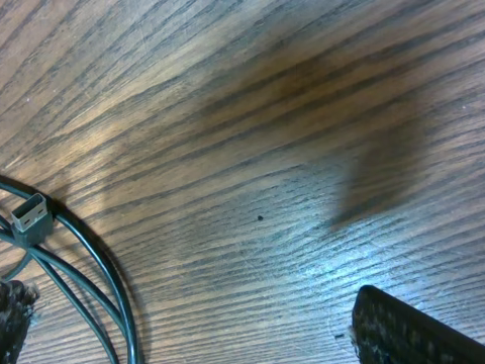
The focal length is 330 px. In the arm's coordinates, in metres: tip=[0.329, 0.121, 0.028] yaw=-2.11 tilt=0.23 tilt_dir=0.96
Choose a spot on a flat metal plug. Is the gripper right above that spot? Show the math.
Flat metal plug: at (29, 214)
Spot straight below the gripper: (218, 233)
Offset right in the picture ≈ -0.072 m
Offset up in the picture ≈ 0.007 m
Picture right, in the arm's axes = (cos(yaw), sin(yaw)) = (cos(-2.11), sin(-2.11)) = (-0.513, -0.858)
Picture up, in the arm's axes = (-sin(yaw), cos(yaw)) = (0.858, -0.513)
Move = offset right * picture right + offset up * picture up = -0.072 * (-0.513, -0.858) + 0.007 * (0.858, -0.513) = (0.043, 0.058) m
Target = tip + move = (0.329, 0.121) + (0.043, 0.058) = (0.372, 0.179) m
Distance to move = sqrt(0.043^2 + 0.058^2) = 0.072 m
Lined up (within 0.02 m)? 0.072 >= 0.02, so no
